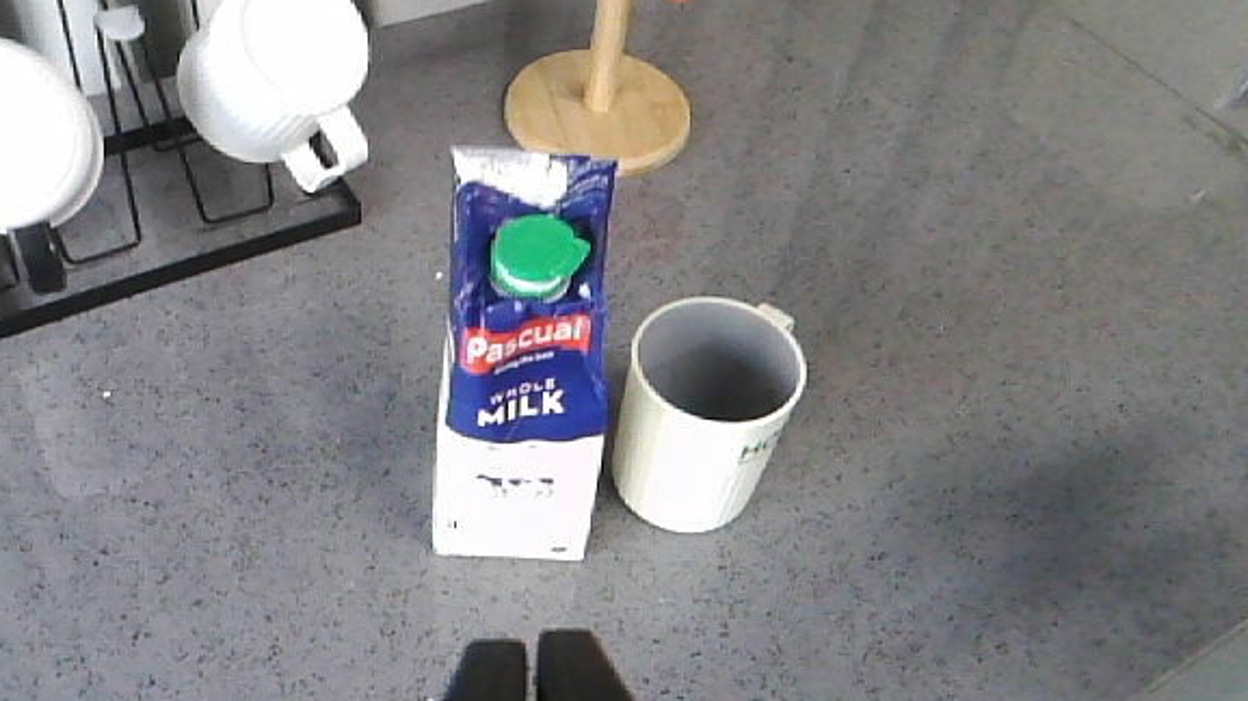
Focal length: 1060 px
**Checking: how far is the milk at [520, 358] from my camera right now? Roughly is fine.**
It's about 41 centimetres away.

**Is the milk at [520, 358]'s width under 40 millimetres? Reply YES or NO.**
NO.

